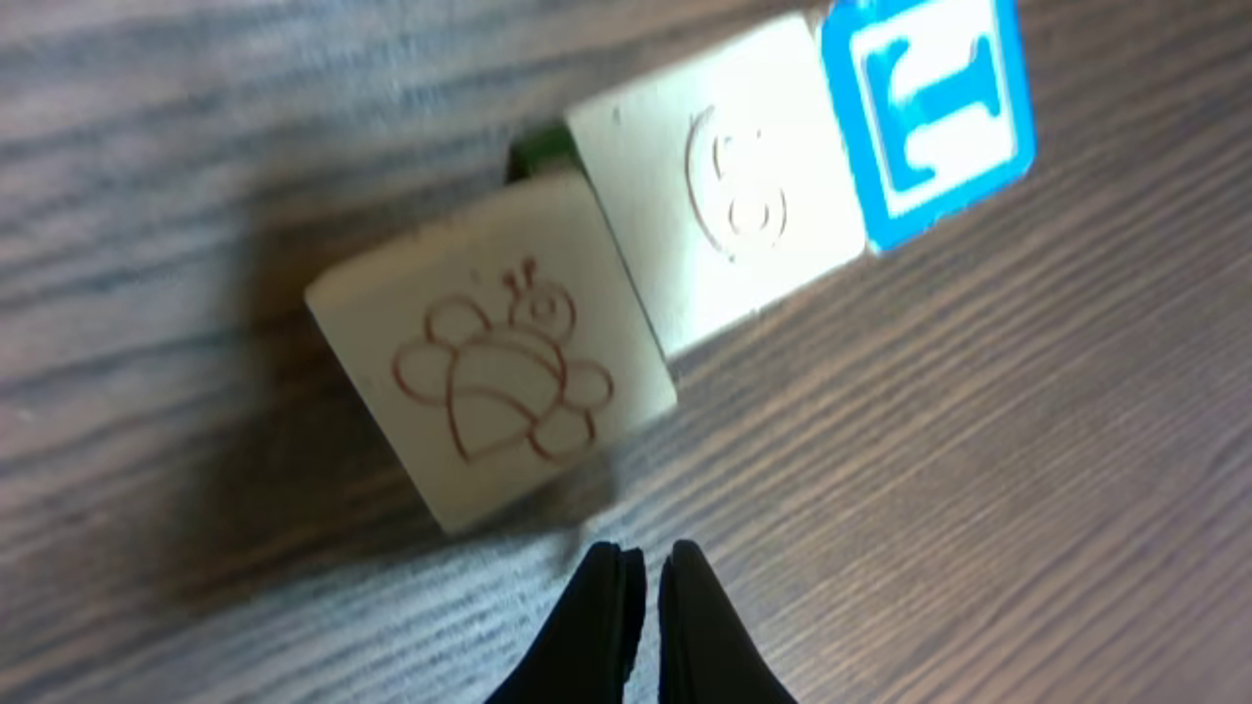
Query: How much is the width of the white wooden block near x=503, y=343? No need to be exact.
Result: around 3 cm
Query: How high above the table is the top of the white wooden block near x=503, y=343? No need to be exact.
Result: around 3 cm
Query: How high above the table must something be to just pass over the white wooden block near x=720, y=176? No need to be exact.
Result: around 3 cm
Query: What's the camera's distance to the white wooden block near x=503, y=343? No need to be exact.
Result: around 7 cm
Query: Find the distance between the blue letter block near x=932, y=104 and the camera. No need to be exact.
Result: around 8 cm
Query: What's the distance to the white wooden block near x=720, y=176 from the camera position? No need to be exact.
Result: around 7 cm
